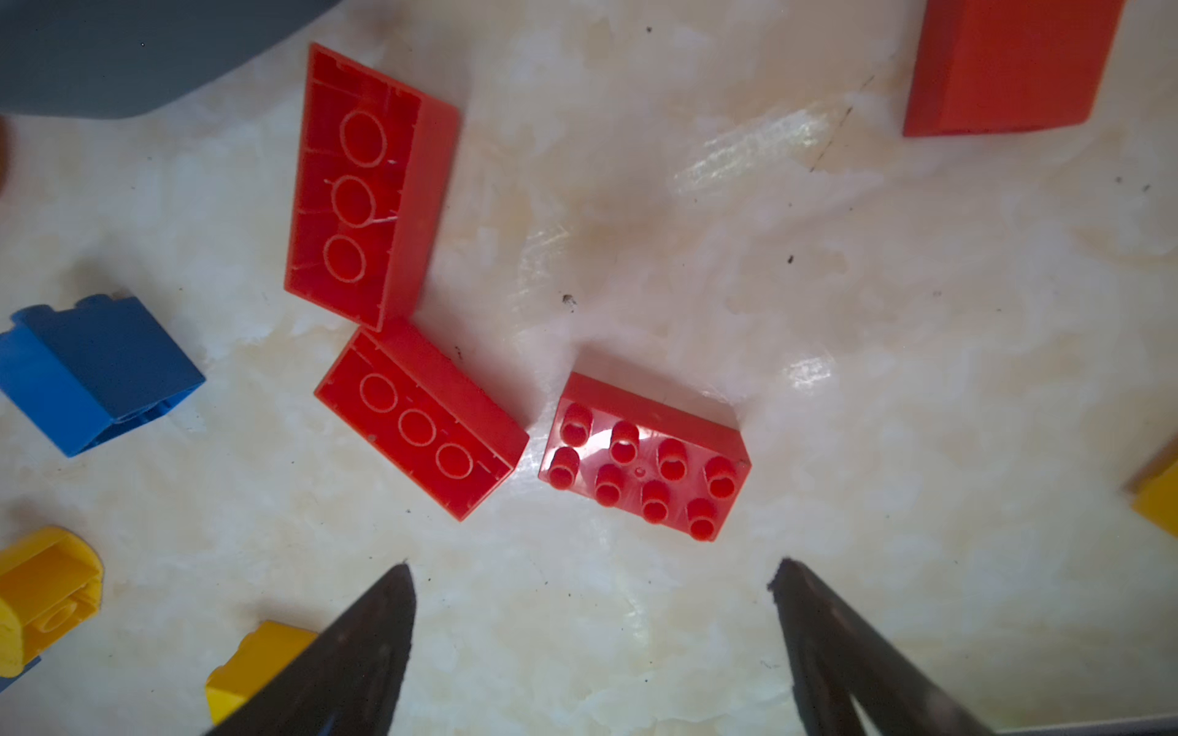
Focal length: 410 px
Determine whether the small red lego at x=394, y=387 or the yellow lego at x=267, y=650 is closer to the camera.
The small red lego.

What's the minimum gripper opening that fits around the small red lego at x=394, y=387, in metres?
Roughly 0.037 metres.

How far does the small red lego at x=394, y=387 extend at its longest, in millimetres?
Roughly 64 millimetres.

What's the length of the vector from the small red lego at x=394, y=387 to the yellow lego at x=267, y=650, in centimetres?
Roughly 17.0 centimetres.

